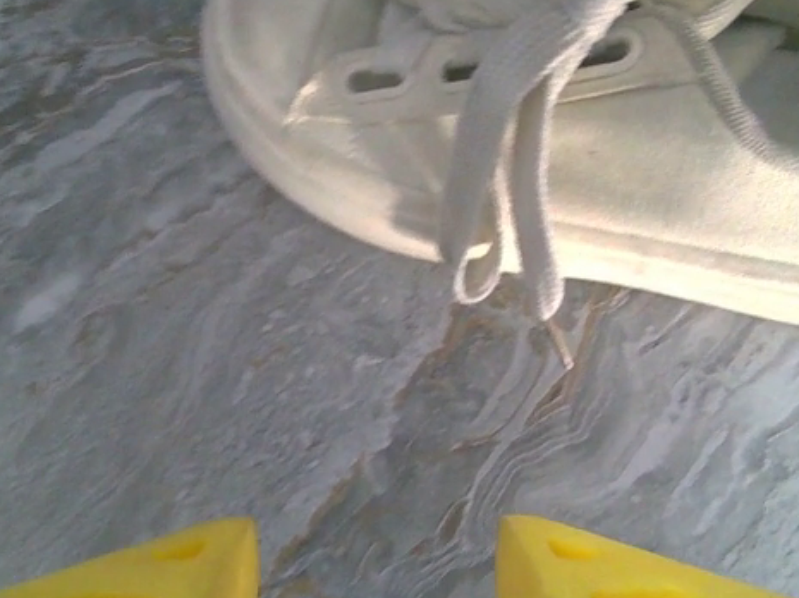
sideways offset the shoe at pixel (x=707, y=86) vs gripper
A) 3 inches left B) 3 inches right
B
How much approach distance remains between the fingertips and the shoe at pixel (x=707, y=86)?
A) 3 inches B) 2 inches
A
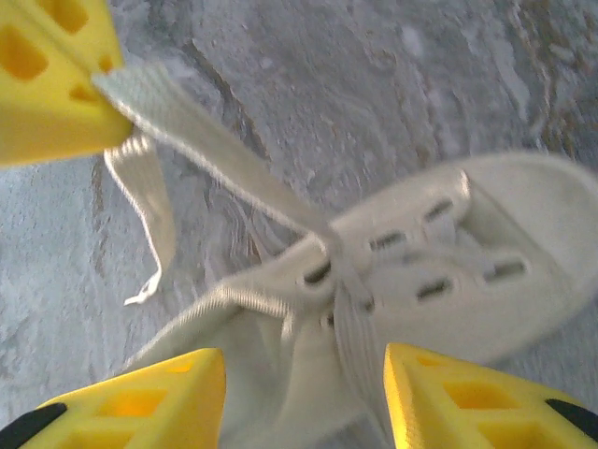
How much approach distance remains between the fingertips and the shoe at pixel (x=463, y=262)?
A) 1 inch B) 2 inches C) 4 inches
B
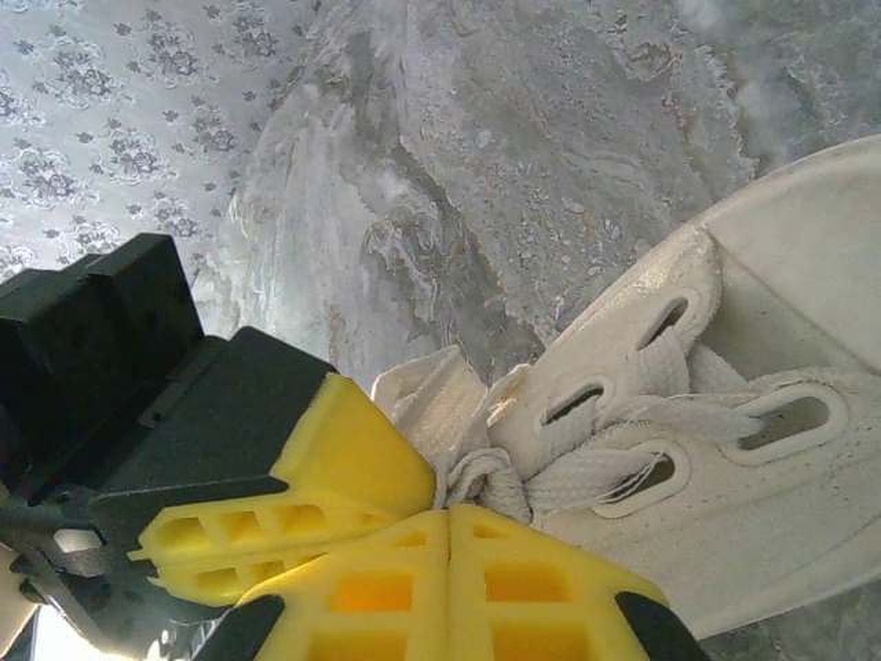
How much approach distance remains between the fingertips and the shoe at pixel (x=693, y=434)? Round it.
1 inch
